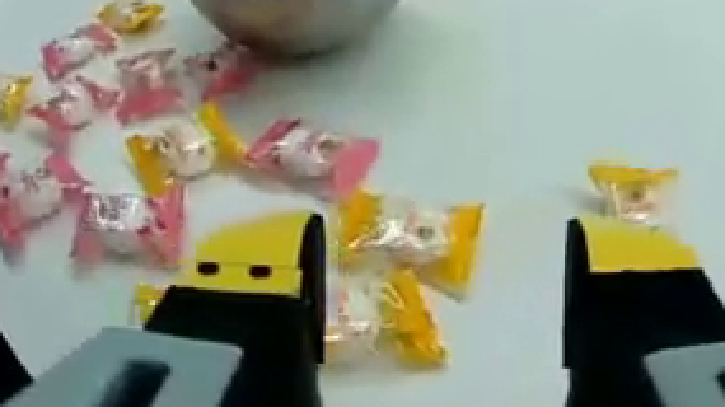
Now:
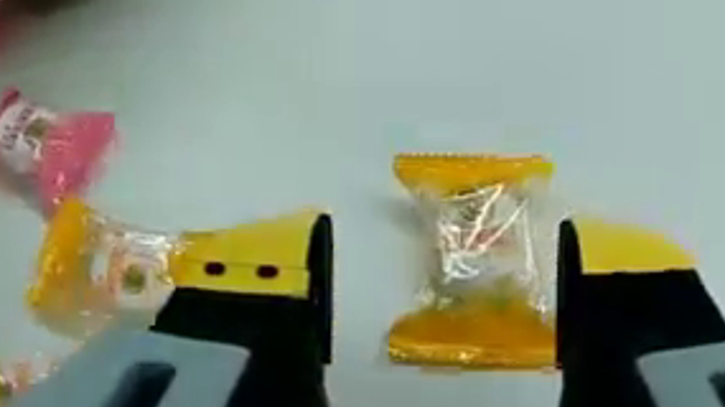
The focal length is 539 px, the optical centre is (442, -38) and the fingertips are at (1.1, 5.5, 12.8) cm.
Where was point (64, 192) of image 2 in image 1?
[348, 190]
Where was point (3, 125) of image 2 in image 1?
[293, 142]
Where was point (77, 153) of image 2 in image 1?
[355, 166]
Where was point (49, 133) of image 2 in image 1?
[339, 150]
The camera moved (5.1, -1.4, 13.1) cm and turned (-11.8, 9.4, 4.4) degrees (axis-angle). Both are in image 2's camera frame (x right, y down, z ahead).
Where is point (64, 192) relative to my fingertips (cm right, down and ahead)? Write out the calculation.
Match in image 1: (348, 190)
Lens distortion: too large to triangulate
Estimated depth ~ 15.4 cm
Right of the camera ~ -14.4 cm
Down from the camera ~ 8.8 cm
From the fingertips = (right, down, depth) - fingertips = (-14.4, 8.8, 15.4) - (1.1, 5.5, 12.8) = (-15.5, 3.3, 2.6) cm
If I closed now, would that point be between the fingertips? no
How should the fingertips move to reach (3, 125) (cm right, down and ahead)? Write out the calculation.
Match in image 1: (293, 142)
Lens distortion: too large to triangulate
Estimated depth ~ 16.1 cm
Right of the camera ~ -18.3 cm
Down from the camera ~ 6.8 cm
From the fingertips = (right, down, depth) - fingertips = (-18.3, 6.8, 16.1) - (1.1, 5.5, 12.8) = (-19.4, 1.3, 3.3) cm
If I closed now, would that point be between the fingertips? no
